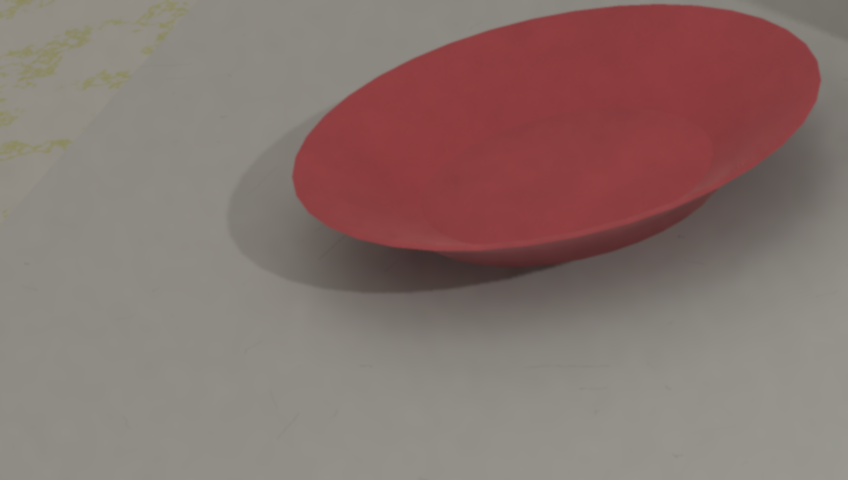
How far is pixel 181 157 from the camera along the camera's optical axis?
2.991ft

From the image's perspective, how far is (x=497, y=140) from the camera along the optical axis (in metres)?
0.863

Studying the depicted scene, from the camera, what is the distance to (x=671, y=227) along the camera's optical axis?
80.1 centimetres

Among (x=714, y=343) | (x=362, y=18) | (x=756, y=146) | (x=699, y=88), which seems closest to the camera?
(x=714, y=343)

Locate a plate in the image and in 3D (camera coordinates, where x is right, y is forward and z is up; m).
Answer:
(557, 133), at (0.038, 0.859, 0.030)

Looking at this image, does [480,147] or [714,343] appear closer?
[714,343]

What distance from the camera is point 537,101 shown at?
0.874m

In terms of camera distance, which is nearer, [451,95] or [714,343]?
[714,343]

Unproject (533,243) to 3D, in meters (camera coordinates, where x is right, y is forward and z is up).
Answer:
(0.027, 0.763, -0.001)

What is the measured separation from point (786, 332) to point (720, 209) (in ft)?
0.239

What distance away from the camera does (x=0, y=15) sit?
3401 millimetres

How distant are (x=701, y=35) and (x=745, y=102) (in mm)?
38

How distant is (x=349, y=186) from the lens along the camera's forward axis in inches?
32.81

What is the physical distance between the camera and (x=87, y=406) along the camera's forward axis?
78.4 centimetres

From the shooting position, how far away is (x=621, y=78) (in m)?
0.870

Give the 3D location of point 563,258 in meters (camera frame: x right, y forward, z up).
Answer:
(0.036, 0.793, -0.005)

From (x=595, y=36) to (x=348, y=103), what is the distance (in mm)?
75

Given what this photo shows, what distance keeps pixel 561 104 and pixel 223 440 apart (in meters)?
0.173
